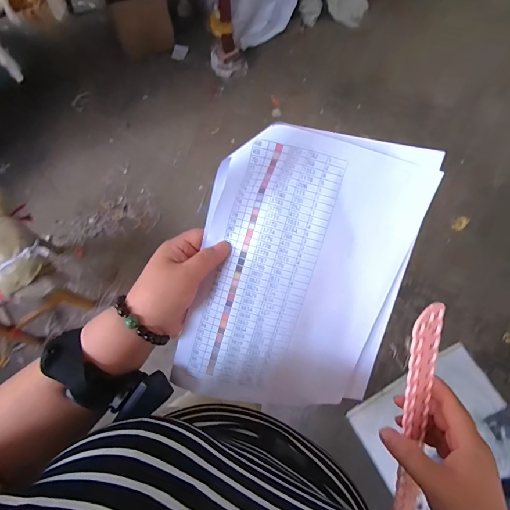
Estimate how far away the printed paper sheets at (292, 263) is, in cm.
35.3
